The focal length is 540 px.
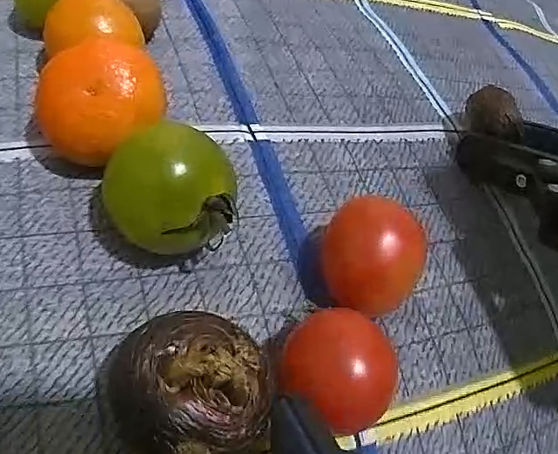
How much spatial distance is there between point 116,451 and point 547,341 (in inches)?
6.21

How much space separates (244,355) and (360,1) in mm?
239

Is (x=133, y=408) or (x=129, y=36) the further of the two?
(x=129, y=36)

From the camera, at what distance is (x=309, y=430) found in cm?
9.8

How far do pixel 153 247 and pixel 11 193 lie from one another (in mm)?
52

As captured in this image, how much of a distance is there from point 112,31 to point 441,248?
0.452 ft

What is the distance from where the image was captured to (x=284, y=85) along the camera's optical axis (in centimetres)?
21.8

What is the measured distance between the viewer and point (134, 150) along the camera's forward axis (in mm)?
134

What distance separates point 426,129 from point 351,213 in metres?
0.102

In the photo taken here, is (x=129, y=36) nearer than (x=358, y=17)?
Yes

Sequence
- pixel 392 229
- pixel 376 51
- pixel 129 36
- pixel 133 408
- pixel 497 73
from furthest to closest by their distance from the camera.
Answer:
pixel 497 73, pixel 376 51, pixel 129 36, pixel 392 229, pixel 133 408

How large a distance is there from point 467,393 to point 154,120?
0.128 m

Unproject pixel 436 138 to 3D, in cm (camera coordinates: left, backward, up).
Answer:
(-7.2, -22.9, 3.9)

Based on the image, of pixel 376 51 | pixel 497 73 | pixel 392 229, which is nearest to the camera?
pixel 392 229

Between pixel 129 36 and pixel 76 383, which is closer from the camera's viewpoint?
pixel 76 383

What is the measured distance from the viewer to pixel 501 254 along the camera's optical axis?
20.0 centimetres

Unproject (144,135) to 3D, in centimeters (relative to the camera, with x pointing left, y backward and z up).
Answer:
(3.5, -13.6, 2.4)

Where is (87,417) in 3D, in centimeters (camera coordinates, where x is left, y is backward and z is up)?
(4.5, -11.9, -4.7)

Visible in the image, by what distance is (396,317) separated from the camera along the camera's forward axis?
0.544 feet

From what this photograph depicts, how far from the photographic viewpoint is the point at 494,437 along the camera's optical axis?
6.03 inches

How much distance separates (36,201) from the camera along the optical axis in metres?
0.149

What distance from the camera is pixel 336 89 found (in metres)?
0.228

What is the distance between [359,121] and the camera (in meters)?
0.219
